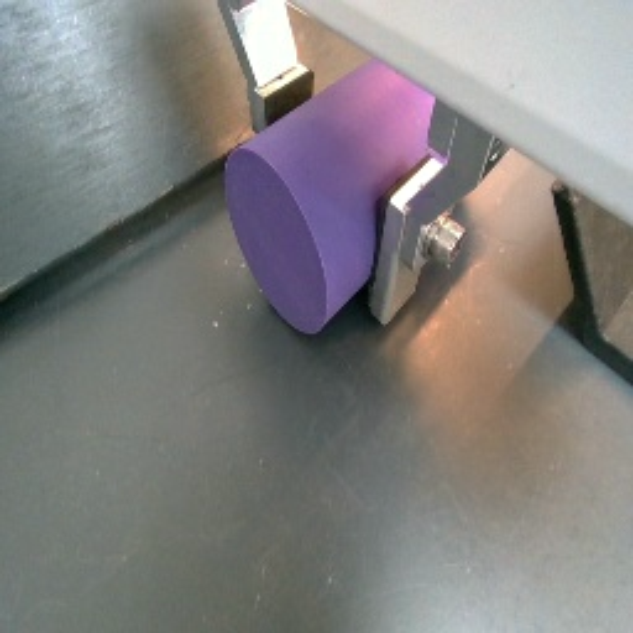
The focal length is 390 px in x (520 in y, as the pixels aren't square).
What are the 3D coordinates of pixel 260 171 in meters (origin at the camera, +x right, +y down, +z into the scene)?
(-0.015, -0.034, 0.117)

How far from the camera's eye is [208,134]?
176mm

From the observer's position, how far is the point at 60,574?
0.334ft

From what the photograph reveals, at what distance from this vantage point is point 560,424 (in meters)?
0.119

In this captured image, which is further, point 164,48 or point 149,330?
point 164,48

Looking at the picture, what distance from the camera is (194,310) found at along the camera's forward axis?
147mm

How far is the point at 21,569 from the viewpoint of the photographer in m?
0.103

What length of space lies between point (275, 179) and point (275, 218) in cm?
1.1

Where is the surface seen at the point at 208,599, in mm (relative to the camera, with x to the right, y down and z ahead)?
(-25, 54, 98)

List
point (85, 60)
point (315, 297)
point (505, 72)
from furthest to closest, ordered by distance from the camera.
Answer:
point (85, 60)
point (315, 297)
point (505, 72)

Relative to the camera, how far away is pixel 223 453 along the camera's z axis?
11.8 centimetres

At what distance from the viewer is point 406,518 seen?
10.7 centimetres

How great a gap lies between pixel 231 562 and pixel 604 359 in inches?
5.05

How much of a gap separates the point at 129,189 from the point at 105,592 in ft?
0.376

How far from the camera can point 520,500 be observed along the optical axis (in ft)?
0.353

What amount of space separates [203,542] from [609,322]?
13.9 cm

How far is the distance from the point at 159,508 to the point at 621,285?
0.524ft

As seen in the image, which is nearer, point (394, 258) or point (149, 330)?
point (394, 258)

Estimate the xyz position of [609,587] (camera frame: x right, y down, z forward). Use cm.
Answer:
(7.5, 5.0, 9.7)

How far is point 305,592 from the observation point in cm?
9.8

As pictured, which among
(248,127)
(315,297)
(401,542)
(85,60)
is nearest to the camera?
(401,542)

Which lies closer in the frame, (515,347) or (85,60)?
(515,347)
